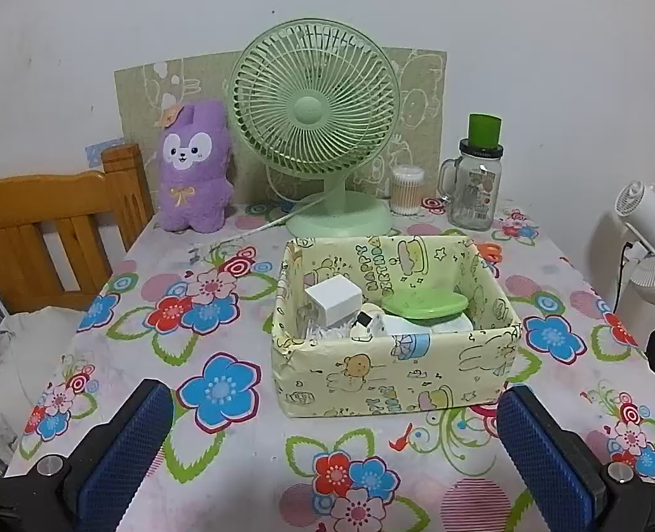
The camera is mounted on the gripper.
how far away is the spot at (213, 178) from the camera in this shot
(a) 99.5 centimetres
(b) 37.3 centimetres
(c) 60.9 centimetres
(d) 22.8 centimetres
(c)
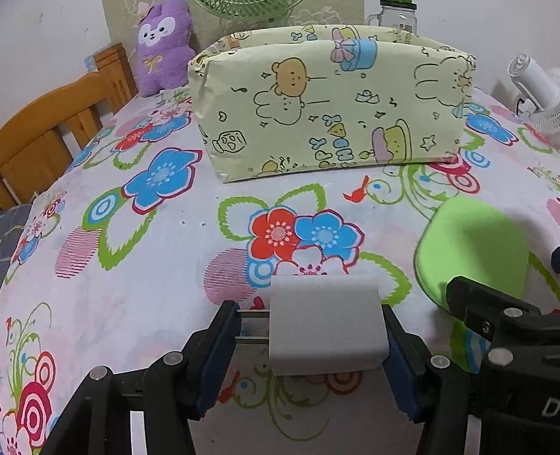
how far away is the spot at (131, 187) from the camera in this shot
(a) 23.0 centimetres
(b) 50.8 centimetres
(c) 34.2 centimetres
(a)
